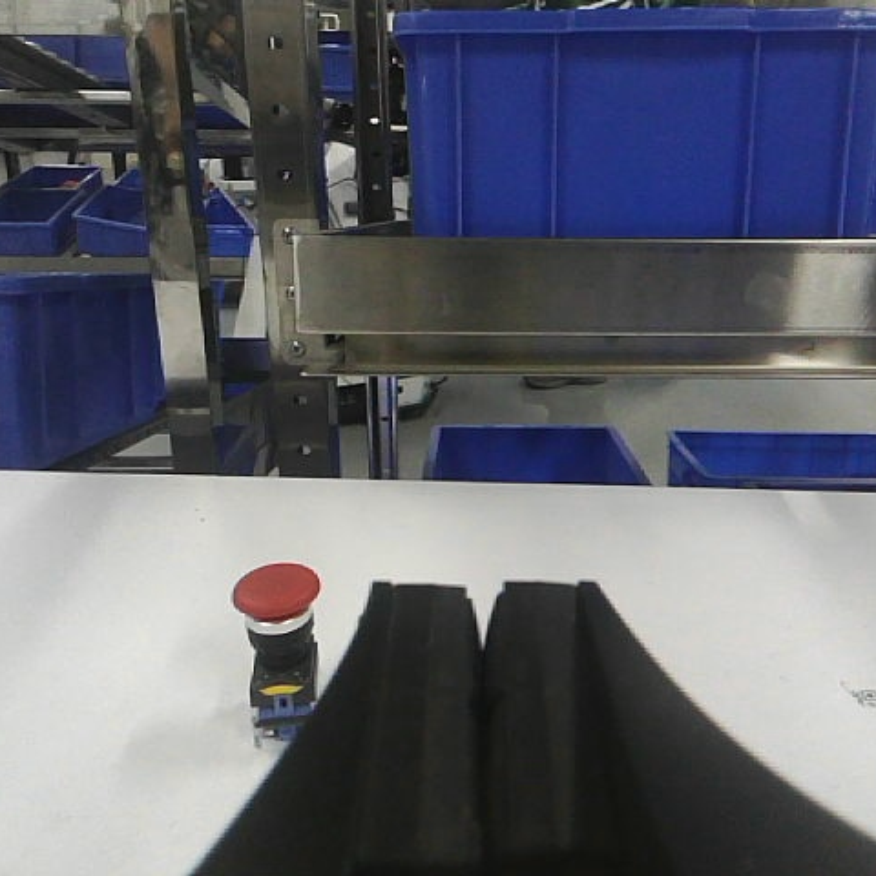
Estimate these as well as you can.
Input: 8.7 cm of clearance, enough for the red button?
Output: yes
